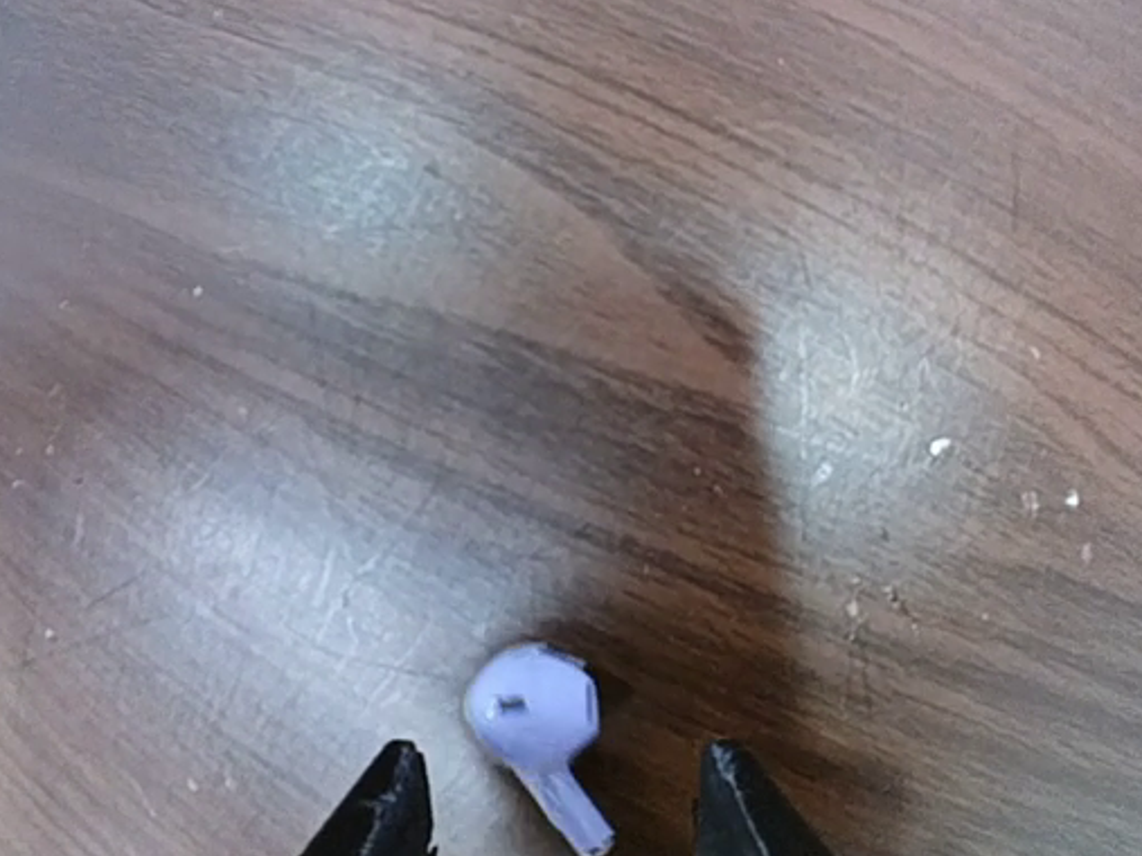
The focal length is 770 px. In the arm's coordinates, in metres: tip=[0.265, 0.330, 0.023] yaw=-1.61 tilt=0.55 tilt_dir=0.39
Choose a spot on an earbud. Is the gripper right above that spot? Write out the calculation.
Earbud: pixel (530, 706)
Spot straight below the gripper: (571, 767)
Gap right in the picture ~ -0.004 m
Gap up in the picture ~ 0.010 m
Picture right, in the arm's axes = (cos(yaw), sin(yaw)) = (cos(-1.61), sin(-1.61)) = (-0.039, -0.999)
Picture up, in the arm's axes = (-sin(yaw), cos(yaw)) = (0.999, -0.039)
Move = gap right * picture right + gap up * picture up = -0.004 * (-0.039, -0.999) + 0.010 * (0.999, -0.039) = (0.010, 0.004) m
New position = tip + move = (0.265, 0.330) + (0.010, 0.004) = (0.275, 0.334) m
Distance to move = sqrt(0.010**2 + 0.004**2) = 0.011 m
Lined up (within 0.02 m)? 0.011 < 0.02, so yes
